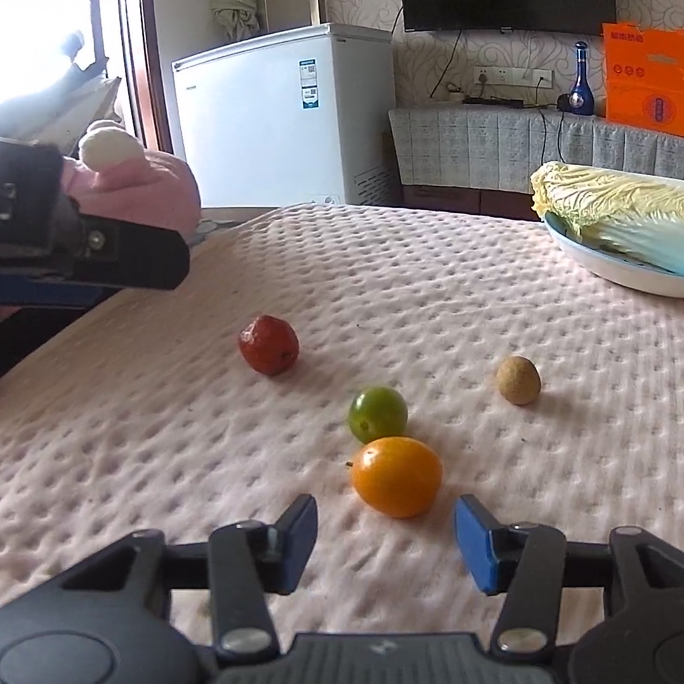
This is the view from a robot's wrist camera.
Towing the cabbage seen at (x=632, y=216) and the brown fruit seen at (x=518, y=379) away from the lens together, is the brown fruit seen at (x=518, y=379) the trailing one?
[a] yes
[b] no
a
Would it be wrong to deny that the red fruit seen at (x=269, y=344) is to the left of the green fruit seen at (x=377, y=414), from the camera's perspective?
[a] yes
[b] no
a
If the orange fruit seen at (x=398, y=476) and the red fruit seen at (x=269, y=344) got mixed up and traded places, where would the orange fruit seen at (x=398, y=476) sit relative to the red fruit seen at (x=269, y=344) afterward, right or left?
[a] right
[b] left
b
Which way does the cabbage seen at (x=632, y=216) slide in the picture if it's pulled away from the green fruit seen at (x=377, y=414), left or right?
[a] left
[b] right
b
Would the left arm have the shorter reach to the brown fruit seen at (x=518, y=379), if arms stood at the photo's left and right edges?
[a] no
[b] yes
a
